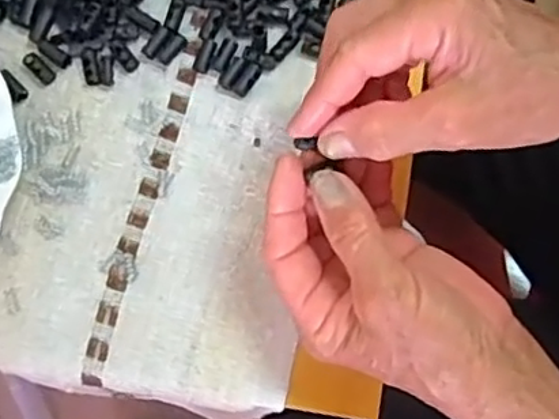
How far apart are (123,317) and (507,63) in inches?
9.05

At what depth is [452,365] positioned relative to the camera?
1.053ft

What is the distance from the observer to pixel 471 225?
577mm

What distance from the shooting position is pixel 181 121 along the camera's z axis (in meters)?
0.43

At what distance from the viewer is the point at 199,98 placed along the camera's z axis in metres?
0.43

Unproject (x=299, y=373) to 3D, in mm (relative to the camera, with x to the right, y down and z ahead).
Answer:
(11, 84, 397)

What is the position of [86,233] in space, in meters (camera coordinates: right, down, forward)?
(-0.101, 0.013, 0.417)

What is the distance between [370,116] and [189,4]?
6.64 inches

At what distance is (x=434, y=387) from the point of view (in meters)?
0.33

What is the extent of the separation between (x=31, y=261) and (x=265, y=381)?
5.43 inches

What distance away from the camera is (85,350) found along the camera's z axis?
1.314 ft

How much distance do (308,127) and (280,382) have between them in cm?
13.7

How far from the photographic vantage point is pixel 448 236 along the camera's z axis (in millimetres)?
573

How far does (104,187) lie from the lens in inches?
16.63

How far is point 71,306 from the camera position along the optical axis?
1.337 ft

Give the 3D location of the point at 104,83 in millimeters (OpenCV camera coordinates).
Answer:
(-96, -69, 436)
